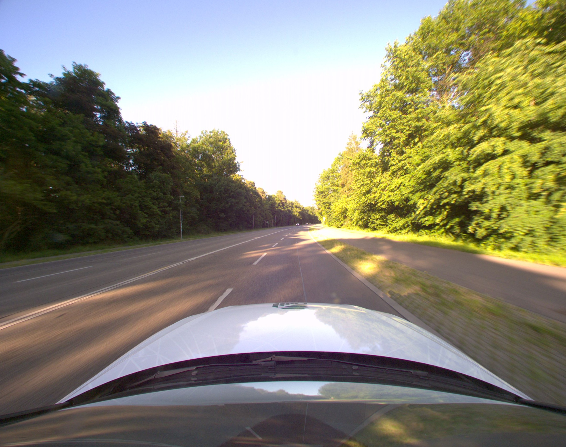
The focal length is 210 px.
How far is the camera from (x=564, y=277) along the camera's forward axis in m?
5.09

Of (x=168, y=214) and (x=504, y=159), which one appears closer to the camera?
(x=504, y=159)

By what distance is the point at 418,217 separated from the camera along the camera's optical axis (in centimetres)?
1386

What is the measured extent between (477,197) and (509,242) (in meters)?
2.36

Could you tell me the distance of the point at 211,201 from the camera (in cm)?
4308

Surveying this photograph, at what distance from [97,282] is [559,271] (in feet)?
40.8

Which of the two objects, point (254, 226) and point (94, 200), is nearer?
point (94, 200)

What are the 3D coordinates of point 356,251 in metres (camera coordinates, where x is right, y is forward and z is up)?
(3.45, 10.43, -1.43)

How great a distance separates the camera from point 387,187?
17.9 metres

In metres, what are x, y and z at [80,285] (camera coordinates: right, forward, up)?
(-5.45, 5.59, -1.65)

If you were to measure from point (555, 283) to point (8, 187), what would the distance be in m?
21.0

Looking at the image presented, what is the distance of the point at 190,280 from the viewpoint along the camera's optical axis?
5.92 m

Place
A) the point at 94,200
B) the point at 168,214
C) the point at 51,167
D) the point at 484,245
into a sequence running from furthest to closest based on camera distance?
the point at 168,214
the point at 94,200
the point at 51,167
the point at 484,245

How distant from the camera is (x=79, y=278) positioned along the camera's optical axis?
647 cm

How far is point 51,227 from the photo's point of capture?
14408 millimetres

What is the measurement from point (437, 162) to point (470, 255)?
205 inches

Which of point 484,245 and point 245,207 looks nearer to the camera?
point 484,245

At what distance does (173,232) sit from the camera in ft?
90.5

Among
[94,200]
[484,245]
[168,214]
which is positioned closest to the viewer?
[484,245]

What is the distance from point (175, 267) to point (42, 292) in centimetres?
318

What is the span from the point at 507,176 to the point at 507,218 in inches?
83.7

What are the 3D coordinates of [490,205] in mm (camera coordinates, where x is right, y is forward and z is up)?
(7872, 8177, 647)

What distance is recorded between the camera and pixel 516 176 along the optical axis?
910cm
